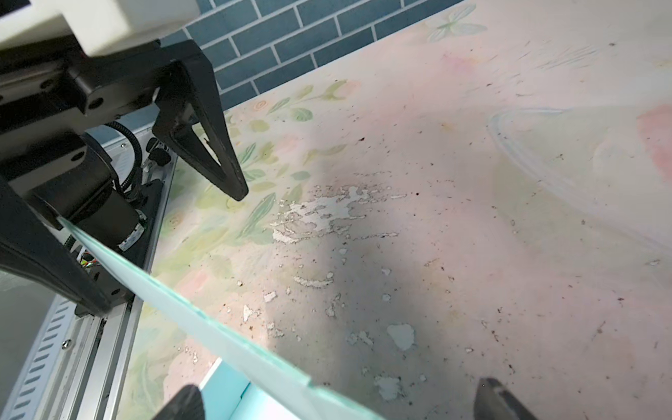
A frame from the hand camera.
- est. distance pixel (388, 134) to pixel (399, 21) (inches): 13.8
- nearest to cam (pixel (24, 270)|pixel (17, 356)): pixel (24, 270)
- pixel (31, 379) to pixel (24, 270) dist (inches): 12.0
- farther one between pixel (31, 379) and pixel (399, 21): pixel (399, 21)
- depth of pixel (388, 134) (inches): 16.6
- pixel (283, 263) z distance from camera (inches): 13.5
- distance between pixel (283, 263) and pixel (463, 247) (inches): 6.6
